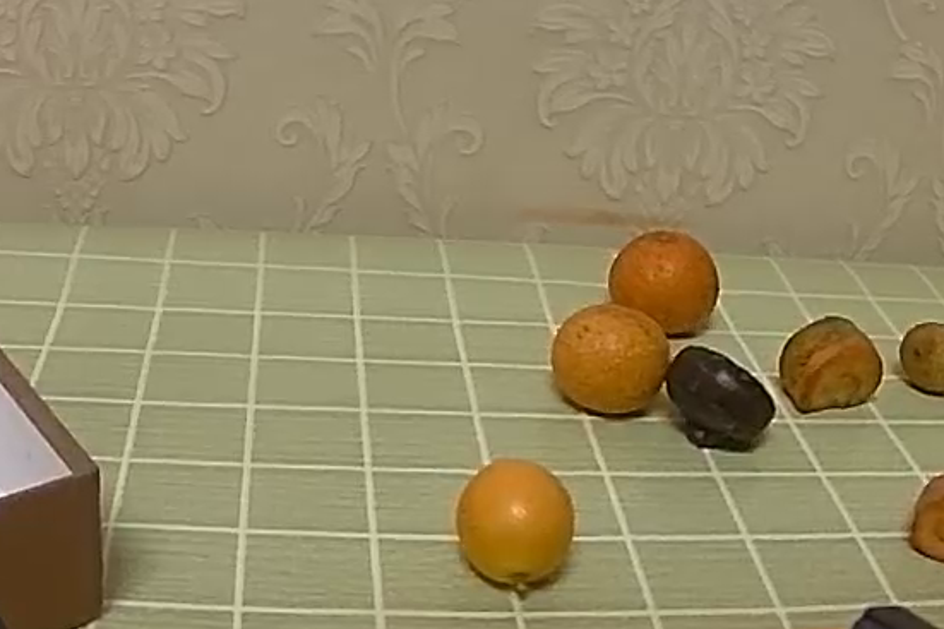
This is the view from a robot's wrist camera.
On screen, must the small round nut-like fruit seen at x=934, y=357 move down or up to reach the lone orange seen at x=514, y=521?
down

Looking at the gripper camera image, is the lone orange seen at x=514, y=521 wider than 0.014 m?
Yep.

Horizontal direction for moving the small round nut-like fruit seen at x=934, y=357 to the lone orange seen at x=514, y=521? (left/right)
left

